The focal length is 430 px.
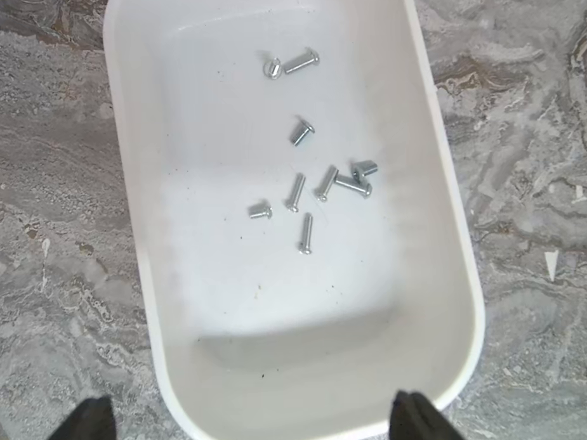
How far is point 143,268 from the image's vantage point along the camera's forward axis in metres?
0.20

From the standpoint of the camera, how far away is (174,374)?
0.21 meters

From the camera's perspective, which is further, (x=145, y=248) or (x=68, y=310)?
(x=68, y=310)

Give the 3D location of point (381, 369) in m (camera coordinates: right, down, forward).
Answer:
(0.048, 0.078, 0.260)

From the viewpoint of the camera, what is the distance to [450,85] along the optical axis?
0.29 m

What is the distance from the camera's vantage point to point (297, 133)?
0.882 feet

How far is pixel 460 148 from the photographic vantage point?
0.957 ft

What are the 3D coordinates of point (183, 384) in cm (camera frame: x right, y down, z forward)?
(-5.6, 7.5, 21.8)

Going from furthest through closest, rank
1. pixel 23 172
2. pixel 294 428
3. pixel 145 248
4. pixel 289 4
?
pixel 289 4
pixel 23 172
pixel 294 428
pixel 145 248

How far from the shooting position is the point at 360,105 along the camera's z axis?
10.88 inches

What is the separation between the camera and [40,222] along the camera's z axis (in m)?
0.25

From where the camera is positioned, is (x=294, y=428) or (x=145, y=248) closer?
(x=145, y=248)

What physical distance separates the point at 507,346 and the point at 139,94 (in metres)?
0.27

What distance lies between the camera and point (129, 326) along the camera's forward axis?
257 mm

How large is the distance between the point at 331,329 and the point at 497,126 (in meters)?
0.17

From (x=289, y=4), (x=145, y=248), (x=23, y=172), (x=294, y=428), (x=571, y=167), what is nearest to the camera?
(x=145, y=248)

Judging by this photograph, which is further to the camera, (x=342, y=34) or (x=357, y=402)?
(x=342, y=34)

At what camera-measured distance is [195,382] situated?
0.24m

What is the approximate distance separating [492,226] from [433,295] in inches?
2.83

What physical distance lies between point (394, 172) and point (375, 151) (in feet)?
0.06

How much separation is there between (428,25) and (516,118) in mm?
84

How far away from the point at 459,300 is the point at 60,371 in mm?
226

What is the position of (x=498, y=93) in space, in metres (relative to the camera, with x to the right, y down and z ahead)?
(0.137, -0.082, 0.296)
